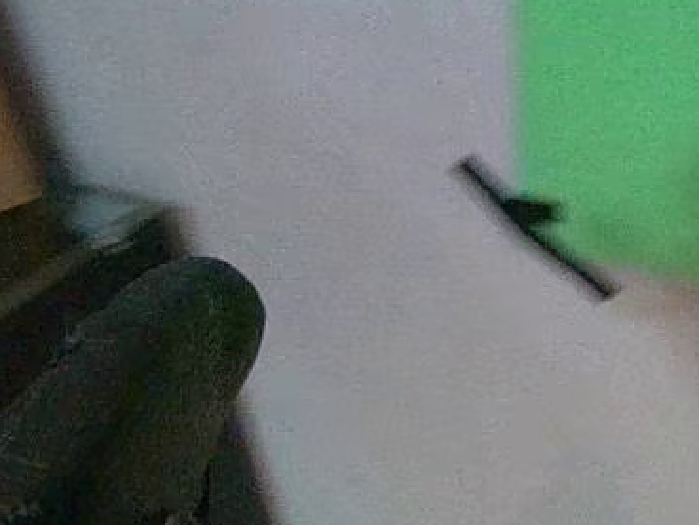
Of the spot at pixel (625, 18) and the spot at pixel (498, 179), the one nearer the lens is the spot at pixel (625, 18).
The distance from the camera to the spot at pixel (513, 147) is 43.8 centimeters.
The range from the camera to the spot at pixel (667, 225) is 40.7 centimeters.
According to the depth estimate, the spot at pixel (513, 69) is 41.1 centimeters from the camera.
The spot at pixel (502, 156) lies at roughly 44.7 centimeters from the camera.
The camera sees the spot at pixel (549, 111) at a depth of 41.1 centimeters.
